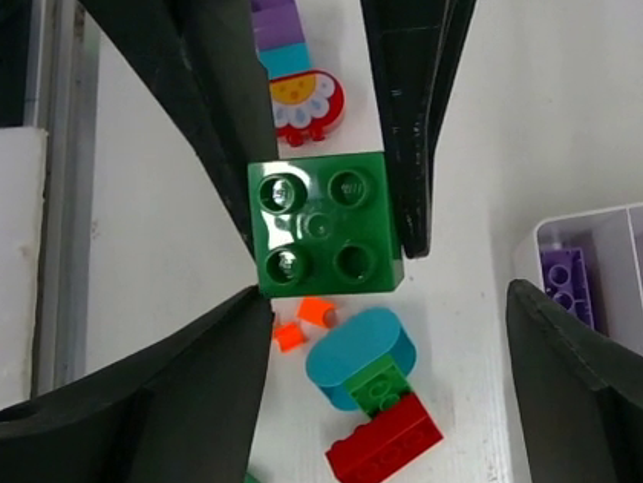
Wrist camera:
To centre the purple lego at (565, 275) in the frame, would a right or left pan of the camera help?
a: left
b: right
b: right
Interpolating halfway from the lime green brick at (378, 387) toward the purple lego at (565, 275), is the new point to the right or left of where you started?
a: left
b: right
b: right
